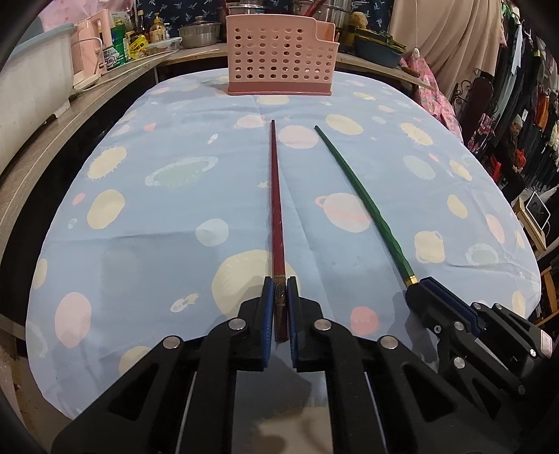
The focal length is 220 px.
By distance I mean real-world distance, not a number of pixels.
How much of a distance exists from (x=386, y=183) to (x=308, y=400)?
0.198 m

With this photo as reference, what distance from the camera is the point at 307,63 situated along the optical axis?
279mm

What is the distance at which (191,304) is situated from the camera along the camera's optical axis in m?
0.118

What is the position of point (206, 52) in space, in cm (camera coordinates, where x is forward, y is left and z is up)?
(49.7, 24.0, 56.5)

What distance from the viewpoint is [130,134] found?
231mm

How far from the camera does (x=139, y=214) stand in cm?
15.4

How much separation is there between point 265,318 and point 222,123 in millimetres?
239

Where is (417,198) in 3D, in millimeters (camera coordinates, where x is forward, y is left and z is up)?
(187, -141, 29)

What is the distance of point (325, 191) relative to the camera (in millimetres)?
180

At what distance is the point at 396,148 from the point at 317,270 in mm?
208

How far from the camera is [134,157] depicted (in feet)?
0.653

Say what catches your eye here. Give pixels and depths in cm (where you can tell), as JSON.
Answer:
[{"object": "wooden shelf", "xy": [69, 114]}, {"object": "dark red chopstick", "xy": [275, 202], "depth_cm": 16.6}, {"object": "green chopstick", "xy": [356, 188], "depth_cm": 18.5}, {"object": "pink perforated utensil basket", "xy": [280, 59], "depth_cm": 26.6}, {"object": "light blue planet-print cloth", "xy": [157, 227], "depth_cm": 14.8}]

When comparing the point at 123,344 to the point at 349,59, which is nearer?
the point at 123,344

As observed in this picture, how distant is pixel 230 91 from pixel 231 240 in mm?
292

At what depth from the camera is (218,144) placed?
21.3 centimetres

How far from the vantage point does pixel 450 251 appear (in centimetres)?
15.1

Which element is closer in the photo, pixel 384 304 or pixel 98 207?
pixel 384 304

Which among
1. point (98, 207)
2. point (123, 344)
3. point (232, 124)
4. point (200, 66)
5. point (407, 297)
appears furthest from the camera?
point (200, 66)
